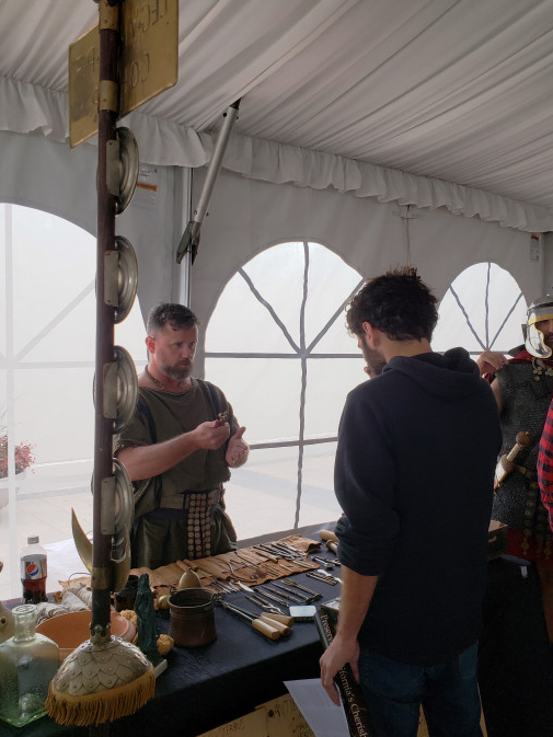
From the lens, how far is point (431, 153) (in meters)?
3.41

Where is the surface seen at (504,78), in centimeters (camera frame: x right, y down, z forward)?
(97, -123, 240)

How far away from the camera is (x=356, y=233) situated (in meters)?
3.70

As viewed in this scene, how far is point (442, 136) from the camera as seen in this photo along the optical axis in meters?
3.09

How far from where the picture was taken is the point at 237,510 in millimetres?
3525

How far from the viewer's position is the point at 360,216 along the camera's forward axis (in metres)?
3.71

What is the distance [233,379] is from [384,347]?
6.51ft

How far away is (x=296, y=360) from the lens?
358 cm

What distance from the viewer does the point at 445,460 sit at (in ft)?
4.10

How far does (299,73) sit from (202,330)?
1.35 meters

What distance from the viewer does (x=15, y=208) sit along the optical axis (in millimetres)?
2590

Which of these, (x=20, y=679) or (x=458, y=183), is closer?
(x=20, y=679)

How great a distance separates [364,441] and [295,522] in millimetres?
2500

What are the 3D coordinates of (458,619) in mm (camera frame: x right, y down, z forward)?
(420, 578, 1311)

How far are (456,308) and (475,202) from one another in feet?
2.59

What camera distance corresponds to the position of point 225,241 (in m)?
3.15

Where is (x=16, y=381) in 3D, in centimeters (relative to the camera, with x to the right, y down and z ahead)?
(-119, 6, 262)

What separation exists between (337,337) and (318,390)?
1.27 ft

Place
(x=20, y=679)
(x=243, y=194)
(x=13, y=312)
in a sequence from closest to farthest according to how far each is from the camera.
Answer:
1. (x=20, y=679)
2. (x=13, y=312)
3. (x=243, y=194)

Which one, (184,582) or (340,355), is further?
(340,355)

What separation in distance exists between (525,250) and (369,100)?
268 cm

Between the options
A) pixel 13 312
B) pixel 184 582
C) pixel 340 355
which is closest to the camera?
pixel 184 582

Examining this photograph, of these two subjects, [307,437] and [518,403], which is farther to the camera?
[307,437]
